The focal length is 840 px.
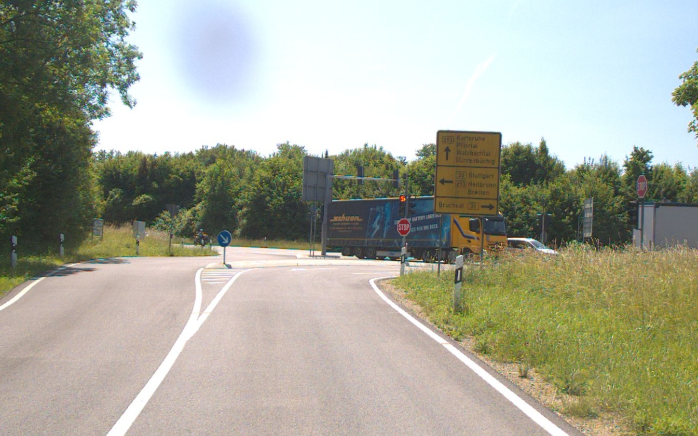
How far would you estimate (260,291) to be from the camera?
1903 centimetres

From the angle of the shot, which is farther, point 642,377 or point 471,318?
point 471,318

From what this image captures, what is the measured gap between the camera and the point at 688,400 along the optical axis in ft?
23.3

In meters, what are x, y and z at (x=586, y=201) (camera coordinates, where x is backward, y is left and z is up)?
(-74.80, -21.35, 1.38)

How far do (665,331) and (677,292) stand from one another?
5.03 ft

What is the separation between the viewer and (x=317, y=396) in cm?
742

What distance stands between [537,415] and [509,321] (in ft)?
18.1

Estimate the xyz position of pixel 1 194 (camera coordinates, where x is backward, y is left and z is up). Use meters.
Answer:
(-30.73, 12.59, 0.81)

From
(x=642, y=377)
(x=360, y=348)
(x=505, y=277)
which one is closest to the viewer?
(x=642, y=377)

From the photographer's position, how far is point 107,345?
1044 cm

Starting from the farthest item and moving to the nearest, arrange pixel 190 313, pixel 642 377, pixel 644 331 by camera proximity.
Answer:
pixel 190 313
pixel 644 331
pixel 642 377

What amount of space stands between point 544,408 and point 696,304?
6002 millimetres

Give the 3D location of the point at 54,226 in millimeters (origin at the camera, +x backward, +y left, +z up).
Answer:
(-39485, 13746, -398)

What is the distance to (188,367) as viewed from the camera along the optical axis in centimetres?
870

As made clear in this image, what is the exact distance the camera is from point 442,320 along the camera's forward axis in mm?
13775

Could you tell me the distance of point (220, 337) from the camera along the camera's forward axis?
11.0 m

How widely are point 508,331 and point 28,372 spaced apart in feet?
20.4

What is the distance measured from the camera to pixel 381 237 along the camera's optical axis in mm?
57497

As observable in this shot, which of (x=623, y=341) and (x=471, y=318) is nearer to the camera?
(x=623, y=341)

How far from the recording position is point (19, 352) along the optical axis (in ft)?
32.0

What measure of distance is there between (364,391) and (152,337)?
434 centimetres

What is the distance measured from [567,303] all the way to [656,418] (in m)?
8.95

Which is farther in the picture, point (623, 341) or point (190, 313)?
point (190, 313)
